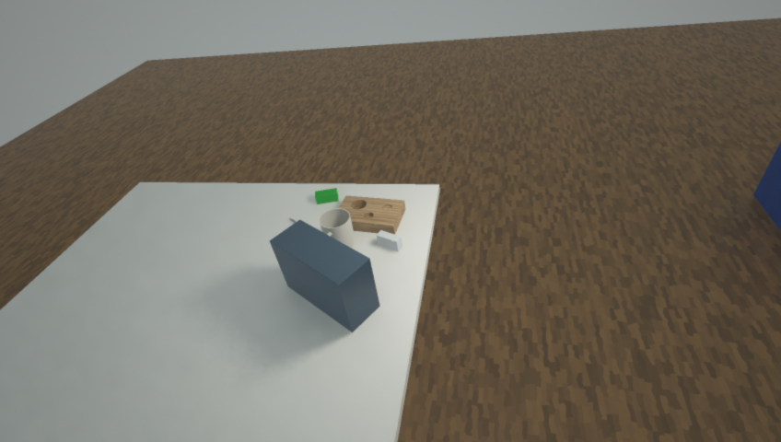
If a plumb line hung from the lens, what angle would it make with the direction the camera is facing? Approx. 51°.
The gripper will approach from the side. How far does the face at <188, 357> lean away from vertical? Approx. 90°.
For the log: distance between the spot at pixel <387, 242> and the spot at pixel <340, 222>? Approx. 14.5 cm.
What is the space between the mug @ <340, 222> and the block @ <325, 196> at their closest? Approx. 15.7 cm.
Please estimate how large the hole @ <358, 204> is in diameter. Approx. 4.5 cm.
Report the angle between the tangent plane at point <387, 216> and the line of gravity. Approx. 90°.
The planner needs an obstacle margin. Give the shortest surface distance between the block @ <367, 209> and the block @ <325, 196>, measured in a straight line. Approx. 3.6 cm.
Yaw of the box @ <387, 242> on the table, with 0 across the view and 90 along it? Approx. 32°.
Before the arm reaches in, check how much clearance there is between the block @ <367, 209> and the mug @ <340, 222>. Approx. 1.7 cm.
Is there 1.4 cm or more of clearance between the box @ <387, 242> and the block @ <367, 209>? Yes.
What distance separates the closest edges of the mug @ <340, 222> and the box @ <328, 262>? Approx. 3.2 cm.
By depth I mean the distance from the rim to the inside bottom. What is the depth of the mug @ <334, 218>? Approx. 8.6 cm.
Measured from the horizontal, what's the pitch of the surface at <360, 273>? Approx. 89°.
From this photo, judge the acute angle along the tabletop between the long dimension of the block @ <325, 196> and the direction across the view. Approx. 6°.
